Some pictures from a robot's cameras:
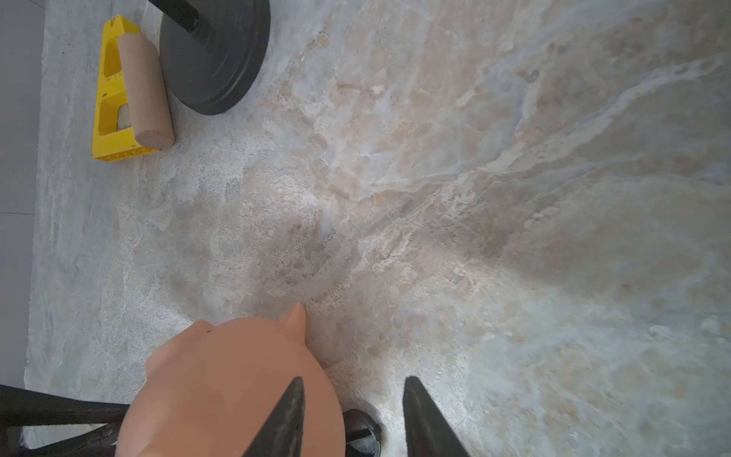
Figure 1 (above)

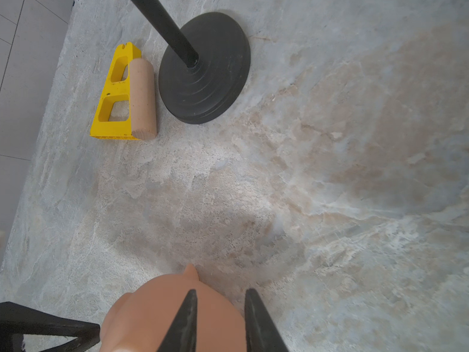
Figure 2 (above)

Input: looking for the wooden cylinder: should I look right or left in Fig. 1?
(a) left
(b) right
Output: a
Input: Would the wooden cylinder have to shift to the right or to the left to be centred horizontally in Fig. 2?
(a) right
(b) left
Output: a
